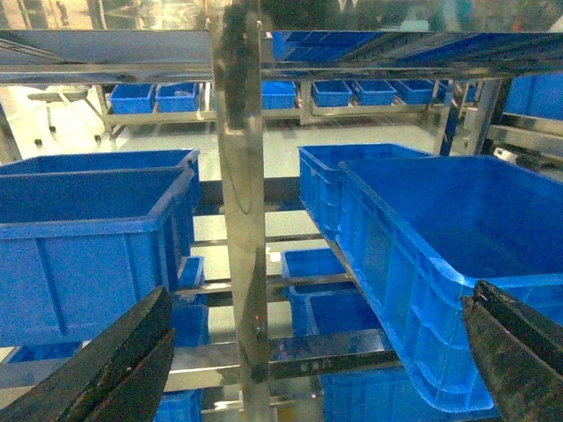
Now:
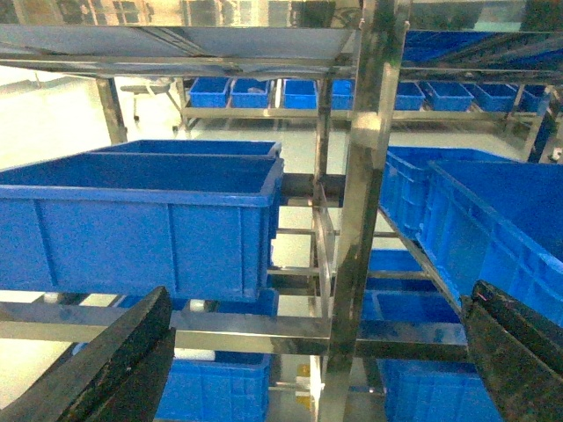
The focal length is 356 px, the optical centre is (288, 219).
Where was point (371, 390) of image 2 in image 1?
[314, 395]
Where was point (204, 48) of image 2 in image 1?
[61, 55]
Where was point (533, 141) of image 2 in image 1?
[443, 132]
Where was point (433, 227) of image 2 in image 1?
[348, 229]
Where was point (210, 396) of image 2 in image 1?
out of view
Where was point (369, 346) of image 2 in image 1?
[281, 368]
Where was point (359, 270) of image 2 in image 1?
[257, 292]
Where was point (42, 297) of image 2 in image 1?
out of view
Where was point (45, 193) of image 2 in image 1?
out of view
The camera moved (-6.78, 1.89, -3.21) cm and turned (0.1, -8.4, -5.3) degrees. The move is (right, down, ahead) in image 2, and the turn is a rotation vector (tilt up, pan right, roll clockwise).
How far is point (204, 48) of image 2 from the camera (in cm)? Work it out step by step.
Match in image 1: (61, 55)
Lens distortion: small
Corrected for the turn = (61, 55) rotated by (-0.1, 8.4, 5.3) degrees = (143, 51)
Shift in x = 143 - 204 = -61 px
Pixels from centre = 143 - 288 = -145 px
Depth = (focal length * move right - pixels from centre * move ahead) / shift = (356 * (-6.78) - (-145) * (-3.21)) / (-61) = (-2413.68 - 465.45) / (-61) = -2879.13 / (-61) = 47.2 cm
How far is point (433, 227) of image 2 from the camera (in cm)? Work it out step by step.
Match in image 1: (348, 229)
Lens distortion: small
Corrected for the turn = (348, 229) rotated by (-0.1, 8.4, 5.3) degrees = (402, 238)
Shift in x = 402 - 433 = -31 px
Pixels from centre = 402 - 288 = 114 px
Depth = (focal length * move right - pixels from centre * move ahead) / shift = (356 * (-6.78) - 114 * (-3.21)) / (-31) = (-2413.68 - (-365.94)) / (-31) = -2047.74 / (-31) = 66.1 cm
